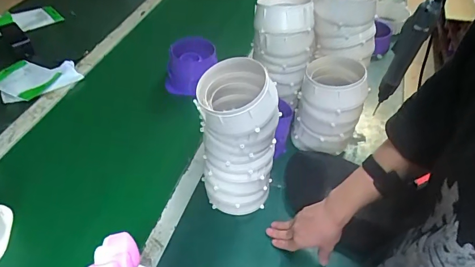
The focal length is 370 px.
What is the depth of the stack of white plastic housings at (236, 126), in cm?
67.6
